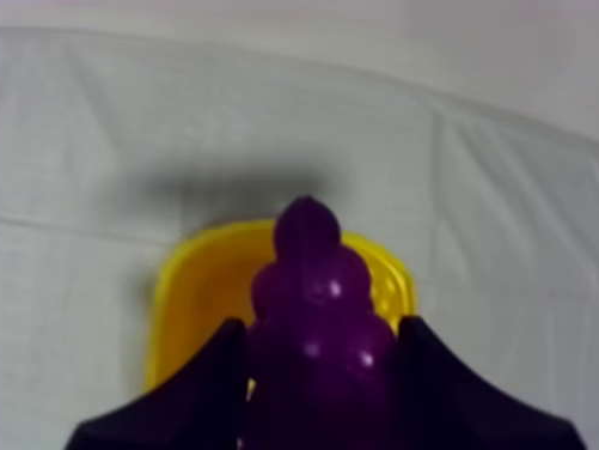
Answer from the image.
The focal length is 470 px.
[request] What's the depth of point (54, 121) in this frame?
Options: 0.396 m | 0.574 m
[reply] 0.396 m
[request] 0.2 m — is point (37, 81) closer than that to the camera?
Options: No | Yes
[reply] No
